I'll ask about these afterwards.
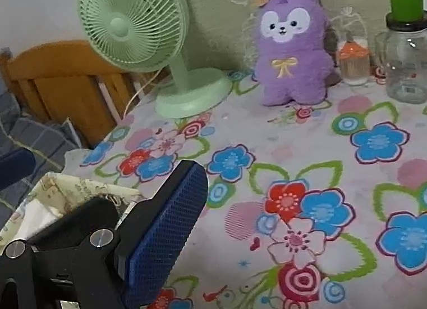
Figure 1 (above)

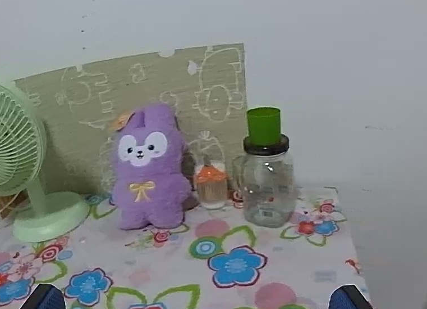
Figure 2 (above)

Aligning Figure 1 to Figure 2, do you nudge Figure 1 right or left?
left
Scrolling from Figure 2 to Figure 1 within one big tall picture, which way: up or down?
down
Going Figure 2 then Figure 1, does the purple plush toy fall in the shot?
no
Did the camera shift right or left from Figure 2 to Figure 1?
left
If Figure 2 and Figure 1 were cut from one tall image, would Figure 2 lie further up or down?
up
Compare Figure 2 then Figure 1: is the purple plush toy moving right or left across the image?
right
